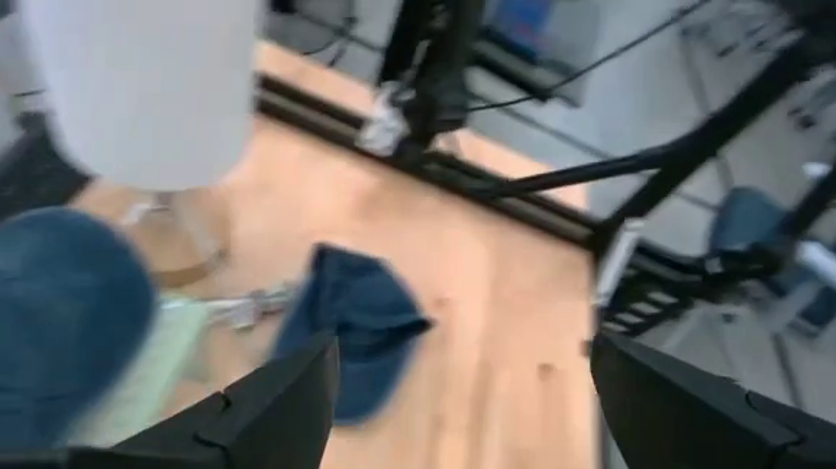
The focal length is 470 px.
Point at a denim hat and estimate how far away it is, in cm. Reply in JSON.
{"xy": [355, 303], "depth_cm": 57.0}
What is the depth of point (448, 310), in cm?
66.5
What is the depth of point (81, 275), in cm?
28.6
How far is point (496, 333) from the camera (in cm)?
66.9
